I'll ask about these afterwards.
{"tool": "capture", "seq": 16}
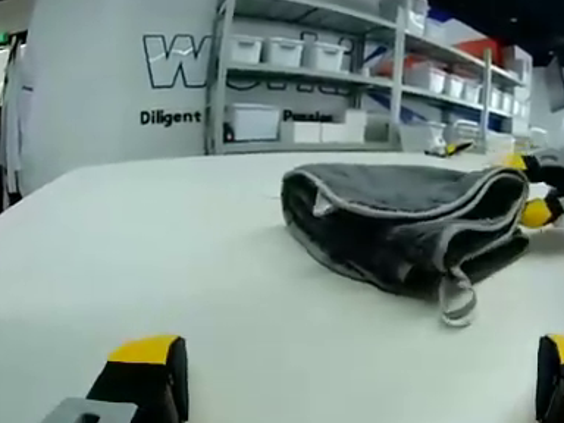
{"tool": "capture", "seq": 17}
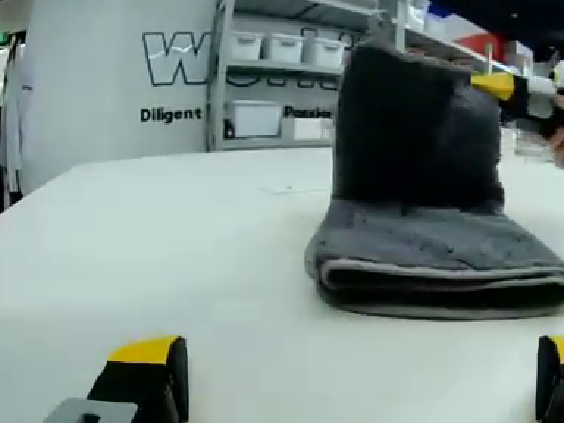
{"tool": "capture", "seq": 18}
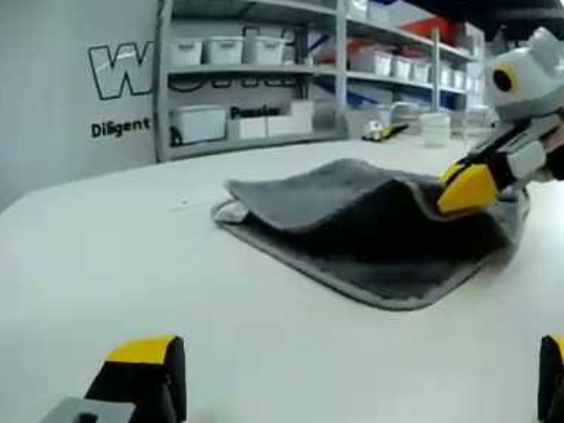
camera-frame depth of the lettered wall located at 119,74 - 84.6 inches
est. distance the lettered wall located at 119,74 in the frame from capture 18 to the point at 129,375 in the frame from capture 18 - 107.0 inches
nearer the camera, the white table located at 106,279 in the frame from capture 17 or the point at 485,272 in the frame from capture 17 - The point at 485,272 in the frame from capture 17
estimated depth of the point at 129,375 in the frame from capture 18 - 3.3 inches
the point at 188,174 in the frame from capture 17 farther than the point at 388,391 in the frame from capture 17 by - 19.8 inches
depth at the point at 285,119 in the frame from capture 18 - 99.4 inches
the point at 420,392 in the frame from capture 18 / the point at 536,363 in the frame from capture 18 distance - 2.8 inches
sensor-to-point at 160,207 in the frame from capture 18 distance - 19.0 inches
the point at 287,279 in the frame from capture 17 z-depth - 8.2 inches
